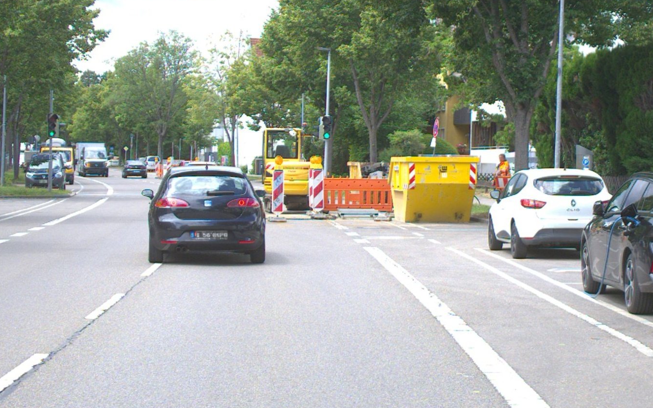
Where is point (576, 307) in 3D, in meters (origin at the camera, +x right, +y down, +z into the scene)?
(2.70, 1.11, 17.95)

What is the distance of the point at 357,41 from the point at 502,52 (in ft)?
99.4

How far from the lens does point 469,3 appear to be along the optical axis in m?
40.4

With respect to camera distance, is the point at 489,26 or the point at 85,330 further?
the point at 489,26

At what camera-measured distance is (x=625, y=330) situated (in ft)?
50.3

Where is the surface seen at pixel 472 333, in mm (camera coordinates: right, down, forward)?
(1306, 1156, 14904)

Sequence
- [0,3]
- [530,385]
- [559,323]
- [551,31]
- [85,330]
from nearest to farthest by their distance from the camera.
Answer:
[530,385] < [85,330] < [559,323] < [0,3] < [551,31]

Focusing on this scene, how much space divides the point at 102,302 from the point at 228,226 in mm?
5620

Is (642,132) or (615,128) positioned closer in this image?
(642,132)

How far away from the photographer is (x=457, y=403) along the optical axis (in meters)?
10.6

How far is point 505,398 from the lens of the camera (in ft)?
35.6

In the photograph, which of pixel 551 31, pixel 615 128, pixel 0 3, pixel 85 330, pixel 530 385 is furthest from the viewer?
pixel 615 128

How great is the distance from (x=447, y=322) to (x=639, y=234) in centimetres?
243

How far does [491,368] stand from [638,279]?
201 inches

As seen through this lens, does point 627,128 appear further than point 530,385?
Yes

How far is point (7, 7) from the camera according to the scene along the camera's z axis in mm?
40886

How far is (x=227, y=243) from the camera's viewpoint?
925 inches

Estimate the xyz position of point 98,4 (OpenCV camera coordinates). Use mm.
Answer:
(-8800, -7620, 63826)

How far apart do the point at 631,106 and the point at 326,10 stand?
2816cm

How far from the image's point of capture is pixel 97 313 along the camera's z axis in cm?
1659

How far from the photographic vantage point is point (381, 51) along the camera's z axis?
70143 millimetres

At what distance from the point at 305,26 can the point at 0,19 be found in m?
31.1

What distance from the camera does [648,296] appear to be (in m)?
16.5
